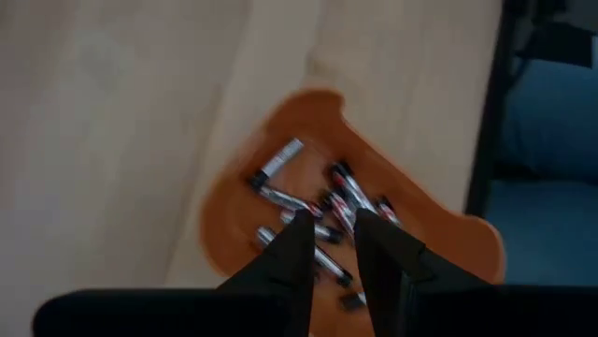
the orange tray at (238, 201) distance from the spot at (319, 249) = 0.06 meters
nearest to cam (the orange tray at (238, 201)|the spot at (482, 122)) = the orange tray at (238, 201)
depth of the batteries at (298, 201) = 0.19 meters
true distance the spot at (482, 122) to the batteries at (298, 201) = 0.17 meters
the spot at (405, 209) z-depth = 0.21 meters
closer to camera (the spot at (430, 136) vs the spot at (319, 249)) = the spot at (319, 249)
distance from the spot at (405, 209) to the spot at (493, 96) = 0.13 meters
the spot at (332, 120) camera range = 0.17 meters
